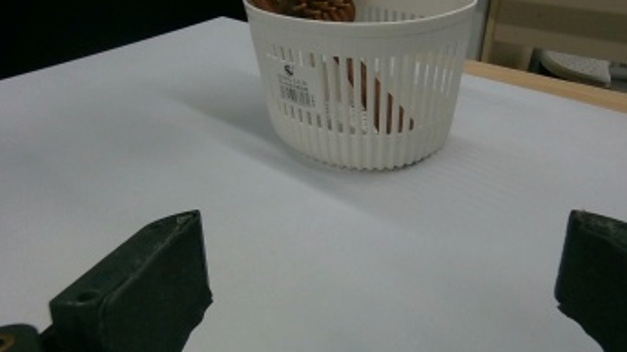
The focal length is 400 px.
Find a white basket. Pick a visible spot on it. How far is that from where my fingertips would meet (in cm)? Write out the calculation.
Where the fingertips would meet: at (376, 225), depth ≈ 11.2 cm
White basket: at (367, 72), depth ≈ 23.2 cm
Ahead = object depth - fingertip depth = 23.2 - 11.2 = 12.0 cm
Right of the fingertips ≈ 0.4 cm
Down from the fingertips ≈ -8.3 cm
Total distance = √(ahead² + right² + down²) = √(12.0² + 0.4² + (-8.3)²) = 14.6 cm
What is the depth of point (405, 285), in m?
0.202
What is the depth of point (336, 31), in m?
0.217
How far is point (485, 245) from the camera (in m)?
0.223
